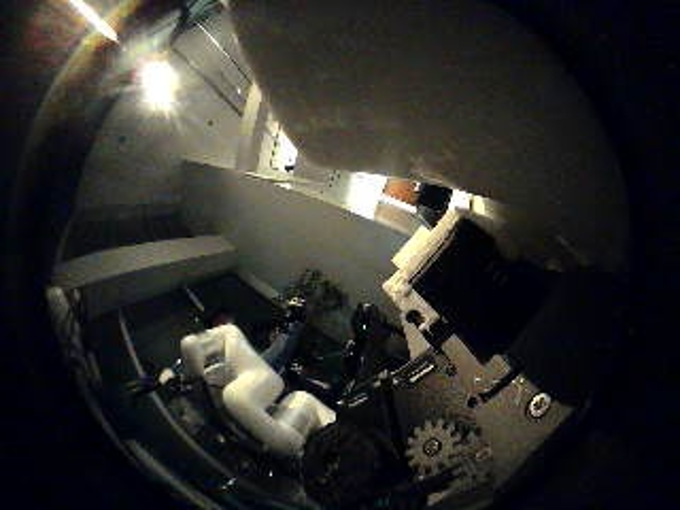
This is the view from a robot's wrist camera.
The depth at pixel column 236, row 190 is 2.60 metres.
Of pixel column 196, row 266 and pixel column 224, row 253, the one with the larger depth is pixel column 224, row 253.
The Euclidean distance from pixel column 411, row 194 to pixel column 332, row 219 measures 3.94 metres.
The distance separating pixel column 196, row 266 and pixel column 192, row 251 is roughly 0.27 metres.
